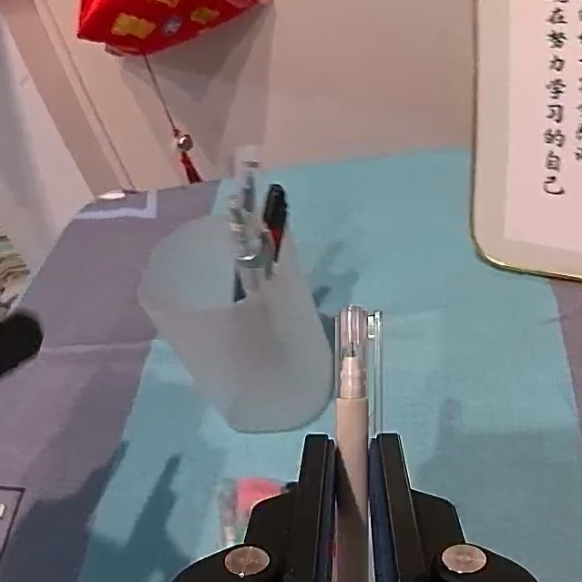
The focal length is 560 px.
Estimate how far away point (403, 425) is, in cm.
27.3
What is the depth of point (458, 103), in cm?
61.3
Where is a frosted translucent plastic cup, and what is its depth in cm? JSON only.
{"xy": [254, 340], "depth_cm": 23.8}
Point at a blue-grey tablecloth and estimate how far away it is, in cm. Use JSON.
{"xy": [473, 267], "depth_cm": 33.8}
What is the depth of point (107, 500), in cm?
27.5
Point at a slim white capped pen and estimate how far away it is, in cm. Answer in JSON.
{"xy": [352, 504], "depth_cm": 11.3}
